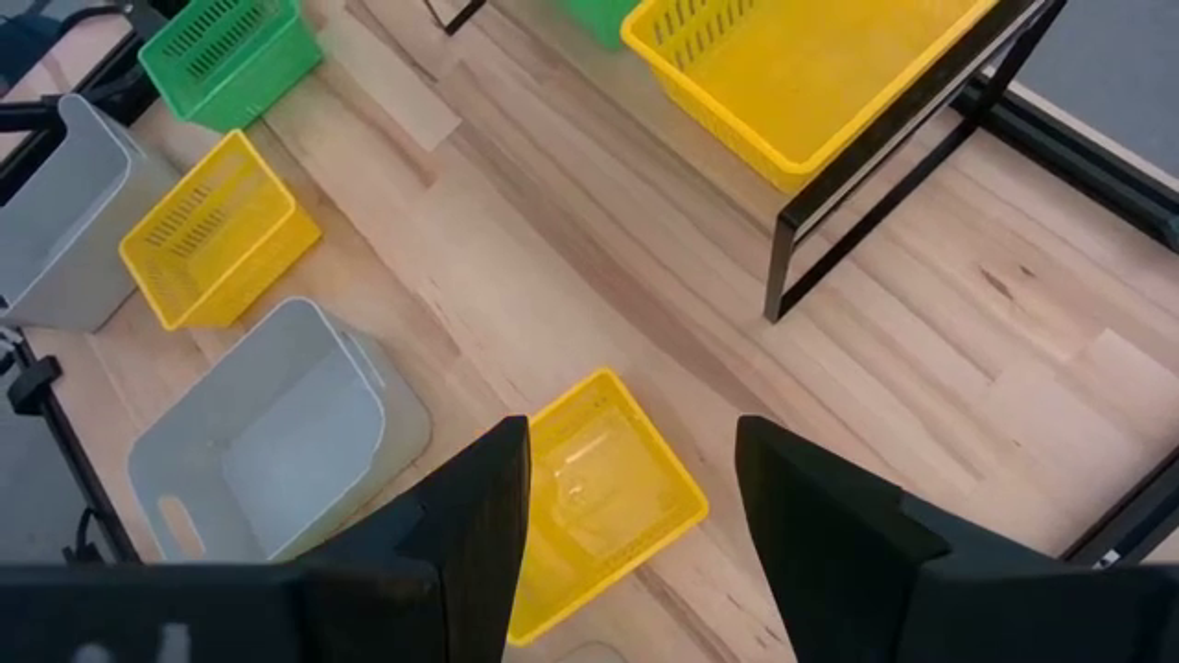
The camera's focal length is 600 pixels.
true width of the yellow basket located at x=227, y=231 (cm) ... 15.7
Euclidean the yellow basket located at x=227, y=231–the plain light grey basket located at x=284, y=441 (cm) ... 21.8
